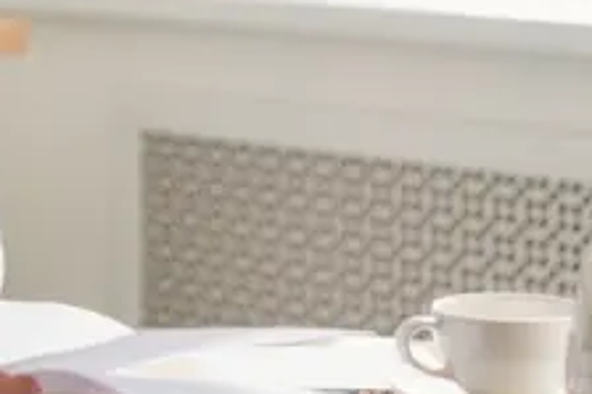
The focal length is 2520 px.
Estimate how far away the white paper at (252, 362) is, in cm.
153.4
